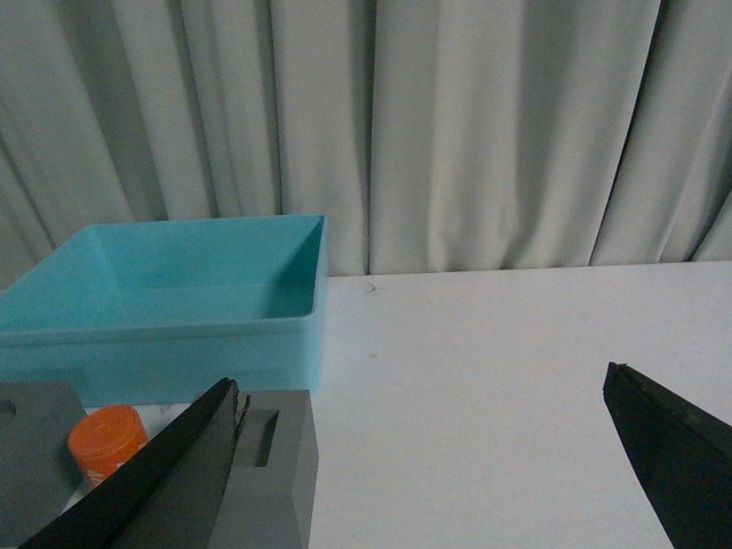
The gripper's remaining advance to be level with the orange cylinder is 14.3 centimetres.
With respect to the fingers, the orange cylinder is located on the left.
